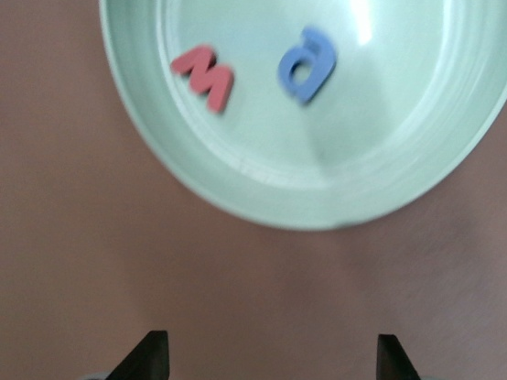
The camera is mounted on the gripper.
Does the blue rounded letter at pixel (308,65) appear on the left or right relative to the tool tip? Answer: right
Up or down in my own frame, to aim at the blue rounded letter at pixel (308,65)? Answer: up
